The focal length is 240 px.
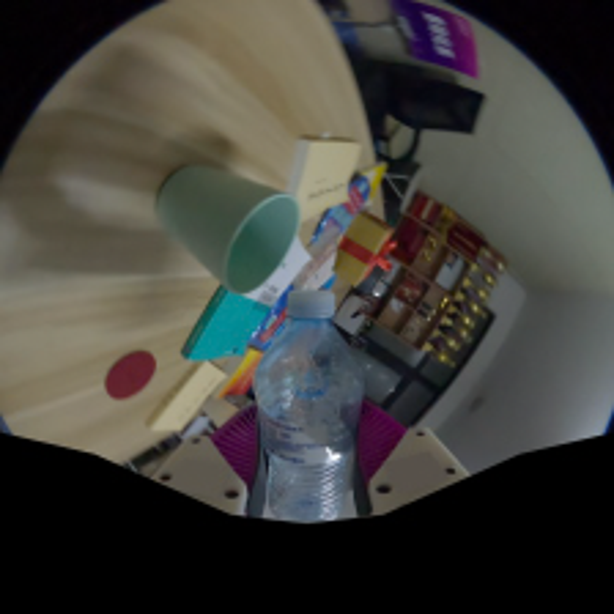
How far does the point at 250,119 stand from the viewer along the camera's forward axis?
0.599ft

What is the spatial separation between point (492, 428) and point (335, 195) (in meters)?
3.032

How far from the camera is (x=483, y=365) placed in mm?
2769

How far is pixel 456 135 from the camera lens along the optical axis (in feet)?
4.062

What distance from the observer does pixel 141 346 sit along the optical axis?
0.799 feet

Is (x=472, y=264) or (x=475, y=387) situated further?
(x=475, y=387)

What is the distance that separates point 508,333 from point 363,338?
2.336m

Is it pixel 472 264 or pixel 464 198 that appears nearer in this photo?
pixel 464 198

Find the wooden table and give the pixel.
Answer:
(124, 152)

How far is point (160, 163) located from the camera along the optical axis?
139 mm

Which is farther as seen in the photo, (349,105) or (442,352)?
(442,352)

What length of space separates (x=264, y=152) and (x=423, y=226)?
3.017 metres

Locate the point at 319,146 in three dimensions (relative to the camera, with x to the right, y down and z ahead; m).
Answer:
(0.016, -0.229, 0.289)

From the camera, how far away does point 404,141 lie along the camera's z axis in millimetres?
1848

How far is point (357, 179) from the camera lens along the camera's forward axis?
489 mm

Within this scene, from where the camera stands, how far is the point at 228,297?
344 millimetres

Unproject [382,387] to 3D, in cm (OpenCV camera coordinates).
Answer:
(111.4, 124.0, 335.1)

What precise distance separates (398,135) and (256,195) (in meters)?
2.557
